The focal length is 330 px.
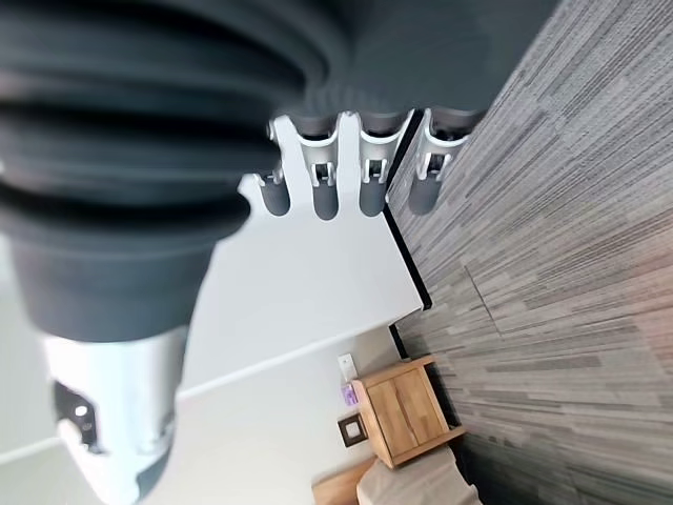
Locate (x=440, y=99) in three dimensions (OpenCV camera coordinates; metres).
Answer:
(0.030, -0.043, 0.085)

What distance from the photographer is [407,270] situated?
4.996 ft

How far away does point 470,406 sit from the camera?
138.3cm

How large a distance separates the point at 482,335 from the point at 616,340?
1.497ft

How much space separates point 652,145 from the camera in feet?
1.892

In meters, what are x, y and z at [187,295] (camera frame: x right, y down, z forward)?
(-0.036, 0.007, 0.089)

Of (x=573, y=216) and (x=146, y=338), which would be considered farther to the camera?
(x=573, y=216)

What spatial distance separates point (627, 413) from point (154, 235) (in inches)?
42.62

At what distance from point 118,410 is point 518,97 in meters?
0.983

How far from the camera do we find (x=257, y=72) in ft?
0.199

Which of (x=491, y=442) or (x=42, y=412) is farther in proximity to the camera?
(x=491, y=442)

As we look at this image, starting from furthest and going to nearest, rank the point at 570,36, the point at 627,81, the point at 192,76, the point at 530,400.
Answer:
the point at 530,400 > the point at 570,36 > the point at 627,81 > the point at 192,76

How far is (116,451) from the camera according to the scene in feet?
0.378

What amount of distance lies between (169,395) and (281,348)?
1.262m

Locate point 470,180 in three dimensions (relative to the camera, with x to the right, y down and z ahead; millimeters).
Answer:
(461, -273, 1029)

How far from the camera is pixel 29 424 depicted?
1.115 meters

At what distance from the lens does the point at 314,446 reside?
1.626 m

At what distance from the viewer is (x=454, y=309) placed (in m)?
1.297

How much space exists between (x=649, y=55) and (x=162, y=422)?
0.841m

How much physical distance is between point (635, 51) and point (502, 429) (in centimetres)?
118.2

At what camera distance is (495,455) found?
130.5cm

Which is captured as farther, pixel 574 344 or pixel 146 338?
pixel 574 344

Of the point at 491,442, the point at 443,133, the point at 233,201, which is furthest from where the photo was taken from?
the point at 491,442
